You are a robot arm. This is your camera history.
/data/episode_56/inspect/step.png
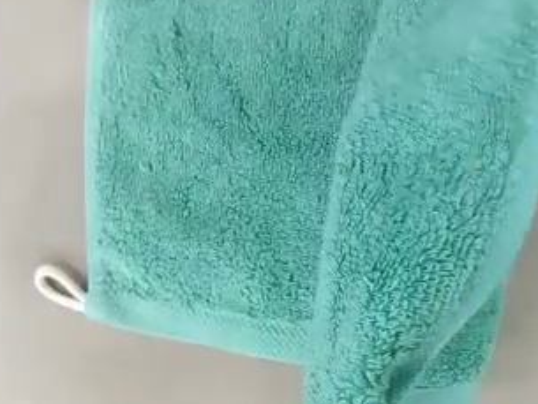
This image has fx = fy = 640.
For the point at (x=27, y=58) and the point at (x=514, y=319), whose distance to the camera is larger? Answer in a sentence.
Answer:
Ranking the point at (x=27, y=58) and the point at (x=514, y=319) by depth, the farther comes out as the point at (x=27, y=58).
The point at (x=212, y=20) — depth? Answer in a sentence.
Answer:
Along the camera's viewing axis, the point at (x=212, y=20) is 25.3 cm out.
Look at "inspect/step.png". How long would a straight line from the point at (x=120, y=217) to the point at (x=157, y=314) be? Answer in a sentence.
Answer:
The direct distance between the point at (x=120, y=217) and the point at (x=157, y=314) works out to 4.8 cm.
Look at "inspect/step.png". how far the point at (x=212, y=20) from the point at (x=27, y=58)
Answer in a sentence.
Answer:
Between the point at (x=212, y=20) and the point at (x=27, y=58), the distance is 9.7 cm.
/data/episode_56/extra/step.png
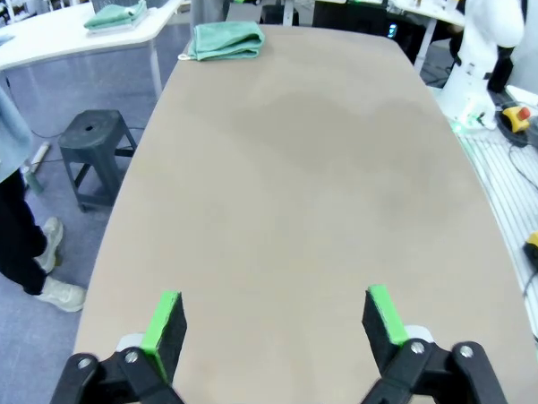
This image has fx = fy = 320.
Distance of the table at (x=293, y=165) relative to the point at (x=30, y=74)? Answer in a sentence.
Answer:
The table at (x=293, y=165) lies at a distance from the point at (x=30, y=74) of about 332.7 cm.
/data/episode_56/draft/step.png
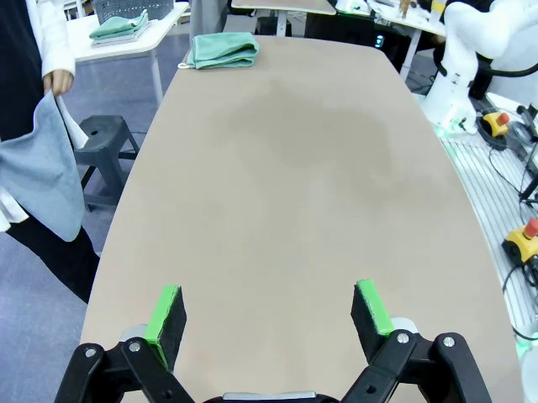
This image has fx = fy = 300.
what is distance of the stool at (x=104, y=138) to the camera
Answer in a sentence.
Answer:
The stool at (x=104, y=138) sits 121.9 cm from the camera.
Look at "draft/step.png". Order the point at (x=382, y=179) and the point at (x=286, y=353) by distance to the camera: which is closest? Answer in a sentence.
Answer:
For the point at (x=382, y=179) versus the point at (x=286, y=353), closer to the camera is the point at (x=286, y=353).
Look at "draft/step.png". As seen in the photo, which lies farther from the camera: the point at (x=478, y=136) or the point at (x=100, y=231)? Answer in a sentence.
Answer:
In terms of distance to the camera, between the point at (x=478, y=136) and the point at (x=100, y=231) the larger belongs to the point at (x=100, y=231).
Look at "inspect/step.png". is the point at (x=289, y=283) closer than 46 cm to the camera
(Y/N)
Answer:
Y.
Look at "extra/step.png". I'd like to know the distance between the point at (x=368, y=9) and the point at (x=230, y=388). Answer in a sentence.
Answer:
As the crow flies, the point at (x=368, y=9) to the point at (x=230, y=388) is 186.2 cm.
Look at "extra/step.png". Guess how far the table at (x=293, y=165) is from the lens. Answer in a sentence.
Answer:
The camera sees the table at (x=293, y=165) at a depth of 49.4 cm.
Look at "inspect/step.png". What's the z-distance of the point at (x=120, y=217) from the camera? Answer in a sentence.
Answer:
The point at (x=120, y=217) sits 27.8 cm from the camera.
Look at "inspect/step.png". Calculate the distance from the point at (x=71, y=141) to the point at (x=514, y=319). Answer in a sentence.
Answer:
Measured point to point, the point at (x=71, y=141) and the point at (x=514, y=319) are 20.9 cm apart.
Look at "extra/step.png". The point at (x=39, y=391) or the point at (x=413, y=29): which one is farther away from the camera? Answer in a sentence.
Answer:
Comparing the point at (x=39, y=391) with the point at (x=413, y=29), the object at greater depth is the point at (x=413, y=29).
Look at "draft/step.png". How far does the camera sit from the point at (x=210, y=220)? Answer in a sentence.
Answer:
The point at (x=210, y=220) lies at roughly 42.1 cm from the camera.
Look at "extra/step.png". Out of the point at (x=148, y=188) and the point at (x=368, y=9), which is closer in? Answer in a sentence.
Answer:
The nearer to the camera, of the point at (x=148, y=188) and the point at (x=368, y=9), is the point at (x=148, y=188).
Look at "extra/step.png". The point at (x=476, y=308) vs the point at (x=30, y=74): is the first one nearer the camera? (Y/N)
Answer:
Y.
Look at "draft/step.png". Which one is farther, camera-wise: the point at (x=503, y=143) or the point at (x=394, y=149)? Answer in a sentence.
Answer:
Between the point at (x=503, y=143) and the point at (x=394, y=149), the object deeper in the scene is the point at (x=503, y=143).
